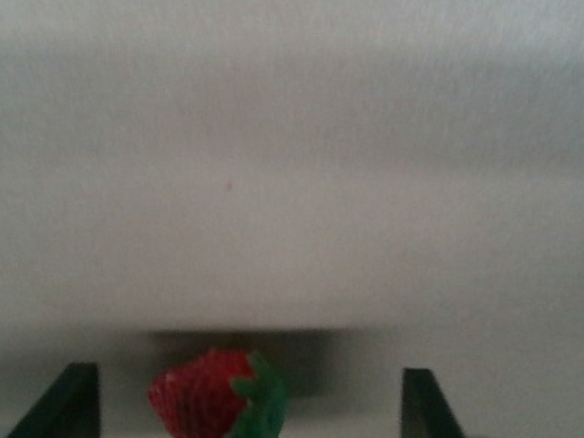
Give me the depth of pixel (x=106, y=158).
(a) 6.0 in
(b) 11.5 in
(a)
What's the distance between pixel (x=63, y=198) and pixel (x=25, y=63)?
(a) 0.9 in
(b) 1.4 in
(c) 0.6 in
(b)
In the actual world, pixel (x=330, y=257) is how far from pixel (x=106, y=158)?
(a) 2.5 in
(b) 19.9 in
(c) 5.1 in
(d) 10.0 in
(a)
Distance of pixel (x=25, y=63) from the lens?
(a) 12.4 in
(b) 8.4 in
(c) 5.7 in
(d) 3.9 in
(c)
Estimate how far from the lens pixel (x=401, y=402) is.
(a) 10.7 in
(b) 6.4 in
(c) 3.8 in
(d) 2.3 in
(b)
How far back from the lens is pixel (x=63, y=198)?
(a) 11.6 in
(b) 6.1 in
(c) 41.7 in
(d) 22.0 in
(b)
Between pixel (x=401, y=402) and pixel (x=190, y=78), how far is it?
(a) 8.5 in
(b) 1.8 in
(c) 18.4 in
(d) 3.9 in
(d)
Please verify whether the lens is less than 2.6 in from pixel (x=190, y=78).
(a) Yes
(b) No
(b)
